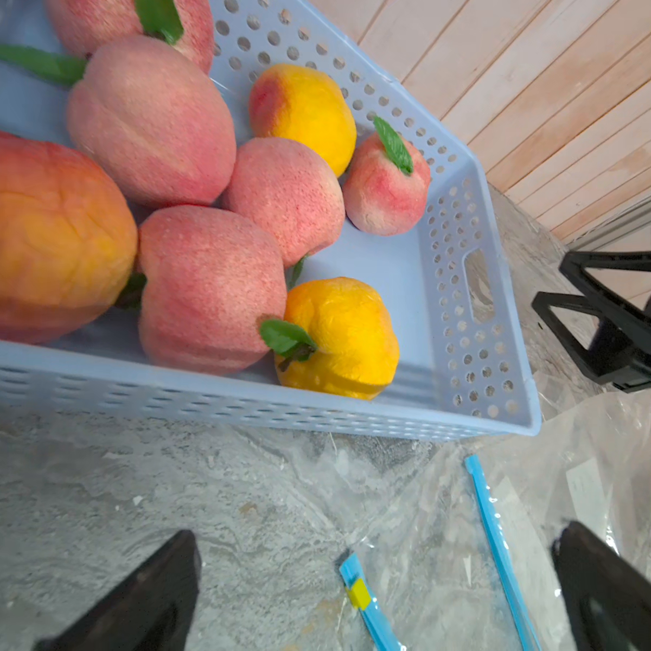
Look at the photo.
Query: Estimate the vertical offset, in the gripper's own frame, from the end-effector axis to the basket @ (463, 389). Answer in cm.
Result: 7.3 cm down.
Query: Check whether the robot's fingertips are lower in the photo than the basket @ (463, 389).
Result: Yes.
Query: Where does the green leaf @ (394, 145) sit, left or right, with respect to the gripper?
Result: Right.
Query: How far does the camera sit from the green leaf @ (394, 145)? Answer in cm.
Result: Roughly 26.2 cm.
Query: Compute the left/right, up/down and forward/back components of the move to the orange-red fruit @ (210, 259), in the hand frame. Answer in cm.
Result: 7.0 cm to the left / 4.6 cm up / 8.4 cm forward.
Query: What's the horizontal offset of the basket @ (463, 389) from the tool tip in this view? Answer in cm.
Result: 6.3 cm to the right.
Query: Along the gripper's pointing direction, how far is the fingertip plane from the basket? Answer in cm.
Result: Roughly 16.7 cm.
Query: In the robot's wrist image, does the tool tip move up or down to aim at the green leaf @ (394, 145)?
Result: Up.
